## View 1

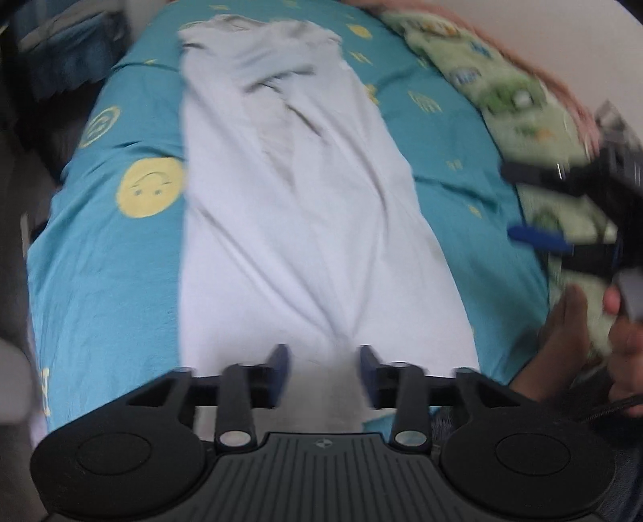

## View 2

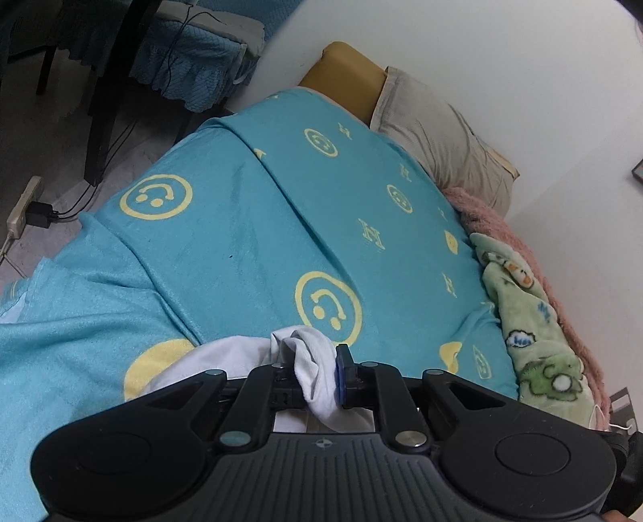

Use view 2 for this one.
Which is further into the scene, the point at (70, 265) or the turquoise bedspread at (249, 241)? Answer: turquoise bedspread at (249, 241)
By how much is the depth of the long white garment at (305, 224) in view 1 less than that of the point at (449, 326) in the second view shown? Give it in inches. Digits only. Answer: 6.7
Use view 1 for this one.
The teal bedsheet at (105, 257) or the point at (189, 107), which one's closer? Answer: teal bedsheet at (105, 257)
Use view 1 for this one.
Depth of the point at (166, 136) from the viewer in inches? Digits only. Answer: 10.9
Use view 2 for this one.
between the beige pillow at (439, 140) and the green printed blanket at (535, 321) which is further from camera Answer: beige pillow
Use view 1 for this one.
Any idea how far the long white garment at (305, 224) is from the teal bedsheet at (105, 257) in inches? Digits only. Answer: 7.4
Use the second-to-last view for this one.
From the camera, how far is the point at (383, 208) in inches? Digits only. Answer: 11.0
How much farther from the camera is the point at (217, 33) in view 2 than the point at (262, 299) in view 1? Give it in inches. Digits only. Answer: 12.9
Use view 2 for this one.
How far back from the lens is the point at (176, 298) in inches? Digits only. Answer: 7.0
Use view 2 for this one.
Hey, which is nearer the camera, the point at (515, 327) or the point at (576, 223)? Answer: point at (515, 327)
